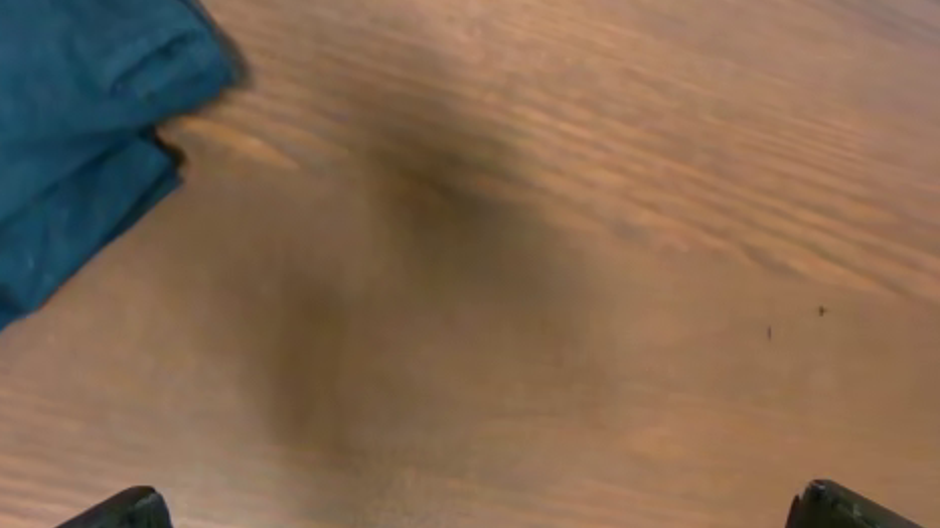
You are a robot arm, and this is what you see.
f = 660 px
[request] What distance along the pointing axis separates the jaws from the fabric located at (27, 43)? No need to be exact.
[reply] About 8 inches.
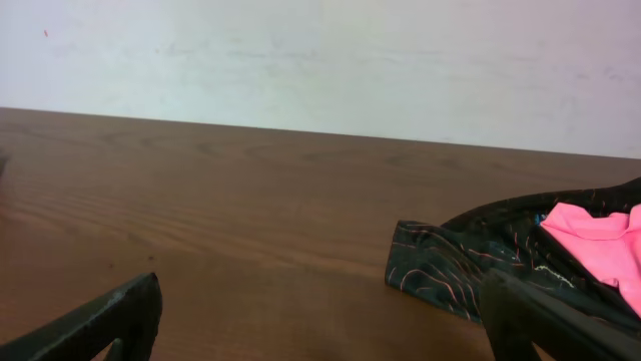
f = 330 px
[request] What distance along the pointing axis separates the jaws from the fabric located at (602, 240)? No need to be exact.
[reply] About 9 inches.
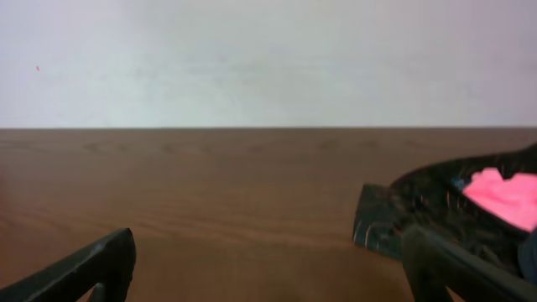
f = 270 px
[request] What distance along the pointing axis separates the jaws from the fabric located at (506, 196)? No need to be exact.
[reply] About 9 inches.
